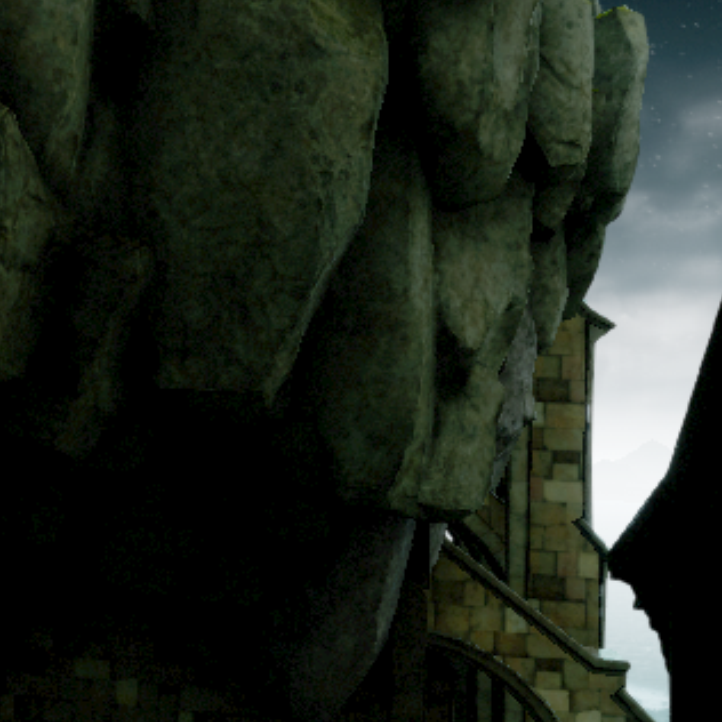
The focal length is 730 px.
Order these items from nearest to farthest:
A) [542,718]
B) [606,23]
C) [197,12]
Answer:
[197,12], [606,23], [542,718]

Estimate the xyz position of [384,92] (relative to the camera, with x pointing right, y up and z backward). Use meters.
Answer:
(0.26, 3.38, -9.58)

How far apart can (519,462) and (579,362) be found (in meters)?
3.22

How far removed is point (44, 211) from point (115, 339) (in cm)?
168

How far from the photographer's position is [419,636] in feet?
39.8

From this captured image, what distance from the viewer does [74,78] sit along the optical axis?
7.38m

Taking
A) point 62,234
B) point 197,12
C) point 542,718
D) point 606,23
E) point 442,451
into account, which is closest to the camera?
point 62,234

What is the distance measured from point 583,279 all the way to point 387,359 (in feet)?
21.9

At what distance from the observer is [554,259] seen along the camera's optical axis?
47.0ft

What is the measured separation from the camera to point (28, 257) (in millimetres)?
6852

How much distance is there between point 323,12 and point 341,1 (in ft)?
1.76

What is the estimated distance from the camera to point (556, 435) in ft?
68.4

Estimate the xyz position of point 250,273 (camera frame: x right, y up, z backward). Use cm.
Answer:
(-136, 106, -883)

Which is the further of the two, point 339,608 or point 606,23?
point 606,23

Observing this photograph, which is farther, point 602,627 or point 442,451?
point 602,627

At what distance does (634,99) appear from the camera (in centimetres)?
1419

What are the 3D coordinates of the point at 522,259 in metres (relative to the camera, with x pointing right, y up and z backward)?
(2.46, 1.56, -11.99)

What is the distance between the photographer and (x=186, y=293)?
28.8 ft

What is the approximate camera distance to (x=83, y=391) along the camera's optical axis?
776 centimetres

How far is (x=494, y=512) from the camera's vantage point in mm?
20582

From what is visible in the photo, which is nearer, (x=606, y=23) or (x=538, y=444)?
(x=606, y=23)

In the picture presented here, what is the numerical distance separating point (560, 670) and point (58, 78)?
14839 mm

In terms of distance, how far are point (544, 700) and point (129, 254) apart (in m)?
13.3
